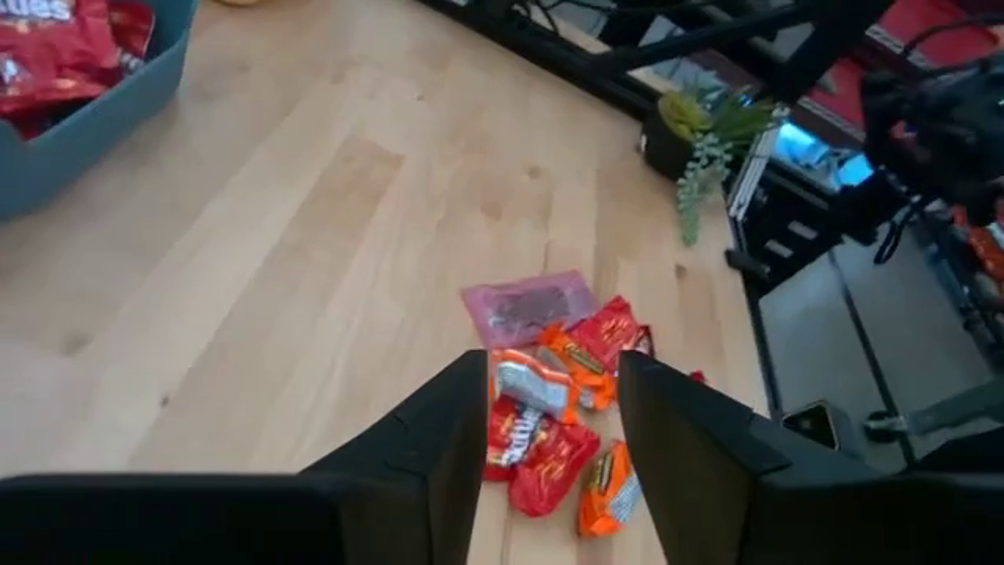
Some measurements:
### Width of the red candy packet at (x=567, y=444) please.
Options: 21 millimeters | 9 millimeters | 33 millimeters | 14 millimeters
33 millimeters

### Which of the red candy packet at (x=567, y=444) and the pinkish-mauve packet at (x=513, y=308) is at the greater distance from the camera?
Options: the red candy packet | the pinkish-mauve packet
the pinkish-mauve packet

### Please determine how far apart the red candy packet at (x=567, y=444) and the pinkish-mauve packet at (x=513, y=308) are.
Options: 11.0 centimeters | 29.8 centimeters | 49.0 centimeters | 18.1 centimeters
11.0 centimeters

